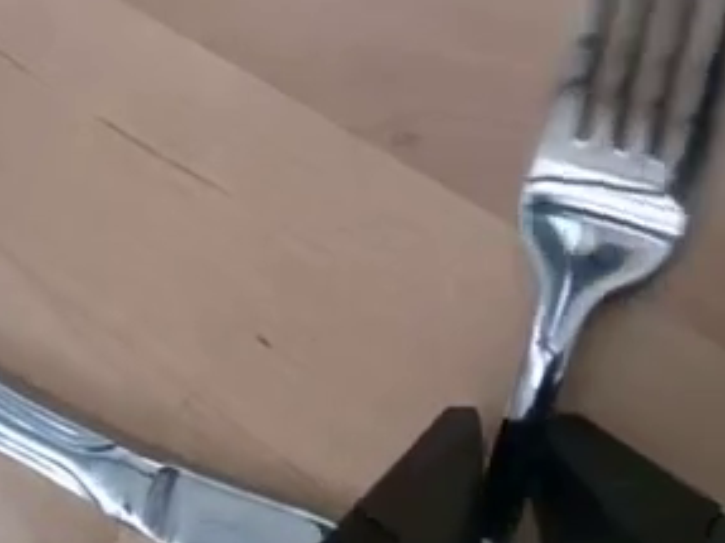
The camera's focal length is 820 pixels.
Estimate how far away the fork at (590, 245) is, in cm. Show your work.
True size ≈ 1.7 cm
Endpoints: (520, 228), (665, 264)
Apparent size = √((665 - 520)² + (264 - 228)²) = 149 px
Depth = focal length × true size / apparent size = 820 × 1.7 / 149 = 9.4 cm
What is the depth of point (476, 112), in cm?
9.7
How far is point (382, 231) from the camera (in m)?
0.102
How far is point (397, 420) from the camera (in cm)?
10.1
